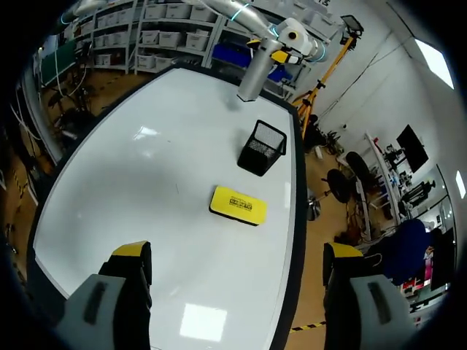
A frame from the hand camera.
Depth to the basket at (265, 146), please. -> 29.5 cm.
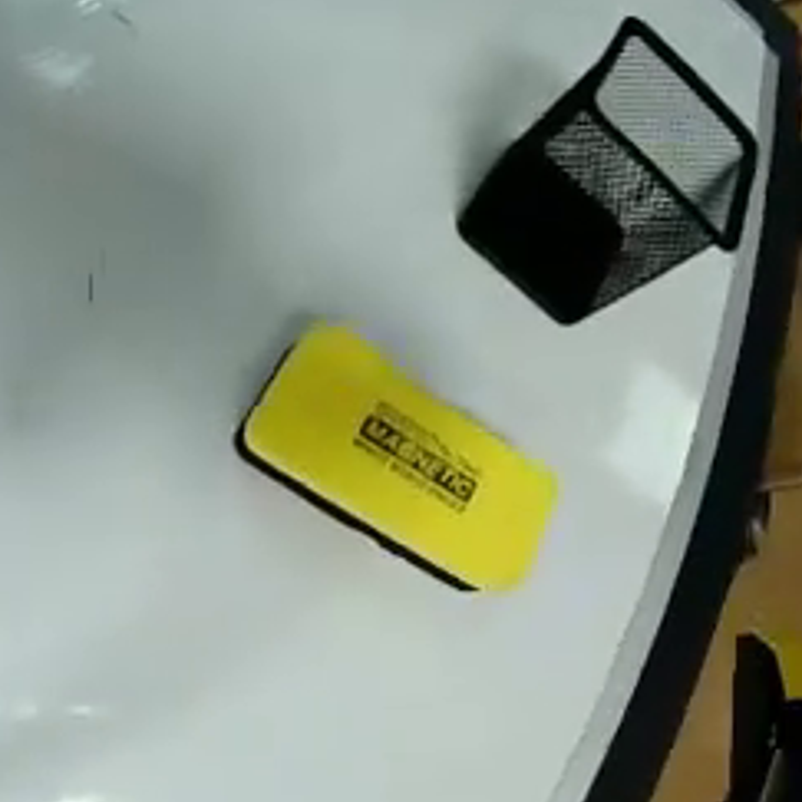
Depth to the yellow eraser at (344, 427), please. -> 22.5 cm.
